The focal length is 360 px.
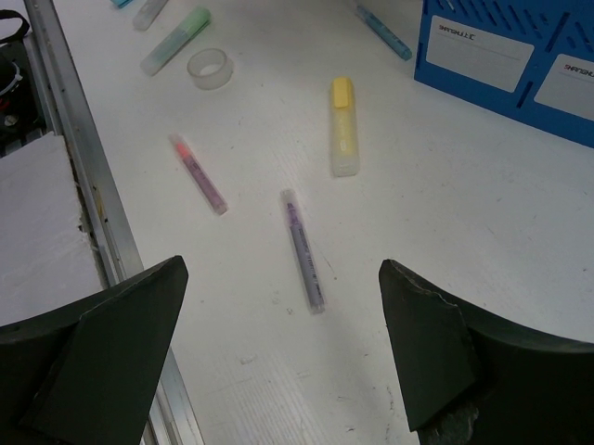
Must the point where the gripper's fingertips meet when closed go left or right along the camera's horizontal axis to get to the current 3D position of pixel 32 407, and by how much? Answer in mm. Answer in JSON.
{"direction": "left", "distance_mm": 43}

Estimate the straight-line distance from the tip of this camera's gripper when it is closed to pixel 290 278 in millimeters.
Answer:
174

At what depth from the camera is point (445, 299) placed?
10.0 centimetres

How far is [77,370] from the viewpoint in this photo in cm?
7.8

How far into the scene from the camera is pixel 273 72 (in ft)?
1.410

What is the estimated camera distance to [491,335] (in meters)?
0.074

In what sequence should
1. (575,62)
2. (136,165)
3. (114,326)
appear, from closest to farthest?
(114,326) → (575,62) → (136,165)

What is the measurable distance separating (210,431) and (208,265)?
139 mm

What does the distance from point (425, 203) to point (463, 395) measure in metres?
0.269

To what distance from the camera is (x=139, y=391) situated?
0.357 ft

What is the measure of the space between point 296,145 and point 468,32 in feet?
0.596

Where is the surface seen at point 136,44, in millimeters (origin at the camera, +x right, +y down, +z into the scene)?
(-224, -256, 502)

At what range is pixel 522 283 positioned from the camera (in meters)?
0.285

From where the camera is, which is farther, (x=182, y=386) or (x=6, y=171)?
(x=6, y=171)

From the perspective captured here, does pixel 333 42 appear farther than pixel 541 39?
Yes

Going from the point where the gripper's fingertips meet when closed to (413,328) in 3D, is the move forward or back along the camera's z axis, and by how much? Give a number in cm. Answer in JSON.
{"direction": "back", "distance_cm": 3.9}

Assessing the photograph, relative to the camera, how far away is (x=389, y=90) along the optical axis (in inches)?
15.22

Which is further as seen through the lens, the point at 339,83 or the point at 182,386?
the point at 339,83

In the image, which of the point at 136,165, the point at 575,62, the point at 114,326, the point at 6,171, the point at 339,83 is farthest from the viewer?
the point at 6,171

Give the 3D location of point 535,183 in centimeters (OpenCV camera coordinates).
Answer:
(20.9, -3.9, 31.5)

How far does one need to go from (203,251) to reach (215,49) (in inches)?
10.08

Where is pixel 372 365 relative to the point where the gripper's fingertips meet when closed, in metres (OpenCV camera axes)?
(0.065, 0.090, 0.131)

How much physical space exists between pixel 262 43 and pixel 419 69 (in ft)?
0.661

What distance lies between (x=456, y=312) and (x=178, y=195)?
13.37 inches

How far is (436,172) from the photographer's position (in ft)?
1.106

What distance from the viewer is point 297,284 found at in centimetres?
31.8

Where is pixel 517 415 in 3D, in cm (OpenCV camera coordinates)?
(3.8, 3.2, 6.1)
